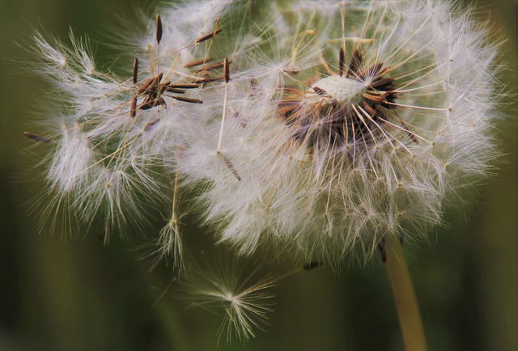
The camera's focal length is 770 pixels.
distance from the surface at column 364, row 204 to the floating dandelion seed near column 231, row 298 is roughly 2.2 cm
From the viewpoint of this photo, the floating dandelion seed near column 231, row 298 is 9.6 cm away.
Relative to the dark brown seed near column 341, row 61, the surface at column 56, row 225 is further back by 2.3 cm.
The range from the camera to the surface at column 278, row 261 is 10.2 cm.
